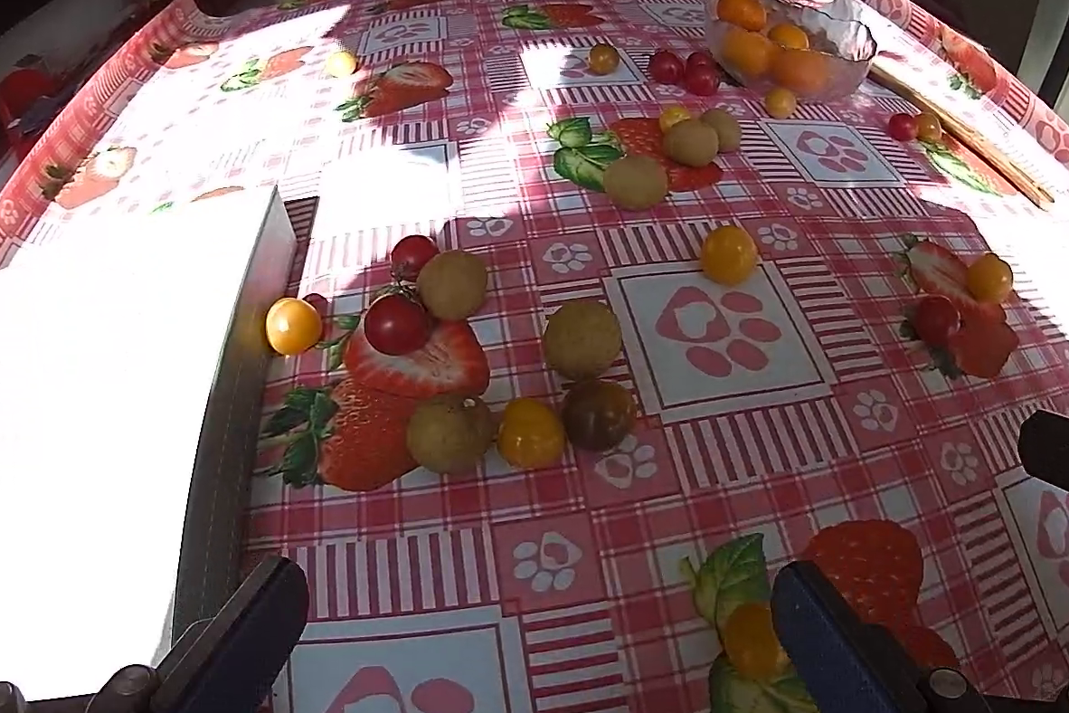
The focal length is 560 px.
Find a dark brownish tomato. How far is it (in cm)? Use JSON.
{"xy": [600, 415], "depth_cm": 16.2}
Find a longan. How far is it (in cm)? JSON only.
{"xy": [452, 286], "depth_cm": 19.0}
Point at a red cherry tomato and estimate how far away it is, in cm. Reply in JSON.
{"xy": [396, 322], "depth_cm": 18.6}
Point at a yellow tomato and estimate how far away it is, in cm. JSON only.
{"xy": [294, 327], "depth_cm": 18.8}
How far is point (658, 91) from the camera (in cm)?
30.3
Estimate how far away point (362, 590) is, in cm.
15.1
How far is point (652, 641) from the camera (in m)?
0.140
